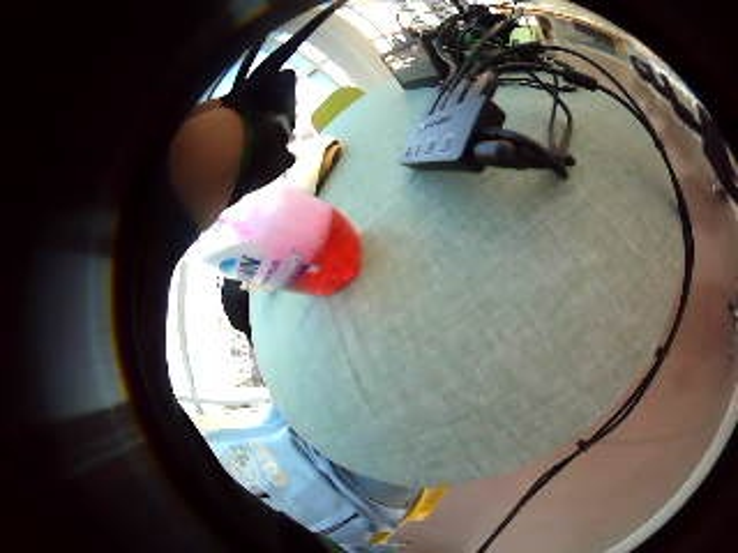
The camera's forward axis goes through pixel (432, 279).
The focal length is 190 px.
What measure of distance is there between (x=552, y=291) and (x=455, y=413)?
2.92 inches

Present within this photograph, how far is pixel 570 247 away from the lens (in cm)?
6.9

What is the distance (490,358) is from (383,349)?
0.063m

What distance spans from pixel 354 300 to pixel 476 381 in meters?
0.098

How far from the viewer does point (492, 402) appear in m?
0.072

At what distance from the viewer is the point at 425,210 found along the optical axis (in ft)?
0.383

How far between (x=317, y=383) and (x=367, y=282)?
4.36 inches

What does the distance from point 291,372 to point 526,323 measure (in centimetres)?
23.6

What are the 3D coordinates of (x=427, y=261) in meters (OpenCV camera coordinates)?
(-0.003, -0.010, 0.106)

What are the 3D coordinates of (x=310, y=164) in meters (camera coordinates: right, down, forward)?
(-0.189, -0.176, 0.215)

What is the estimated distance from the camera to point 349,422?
0.109 metres

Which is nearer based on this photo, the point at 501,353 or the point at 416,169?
the point at 501,353

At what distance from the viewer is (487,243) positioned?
0.297 feet

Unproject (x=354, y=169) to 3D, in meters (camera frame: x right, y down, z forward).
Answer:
(-0.098, -0.137, 0.197)

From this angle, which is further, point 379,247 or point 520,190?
point 379,247

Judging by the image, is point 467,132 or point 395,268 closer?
point 467,132

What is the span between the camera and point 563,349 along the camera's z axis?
6.2 cm

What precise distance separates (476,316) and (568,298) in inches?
1.69

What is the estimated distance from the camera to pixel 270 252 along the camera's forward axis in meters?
0.076

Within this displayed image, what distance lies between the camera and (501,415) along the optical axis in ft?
0.221

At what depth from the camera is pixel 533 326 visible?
7.2 centimetres
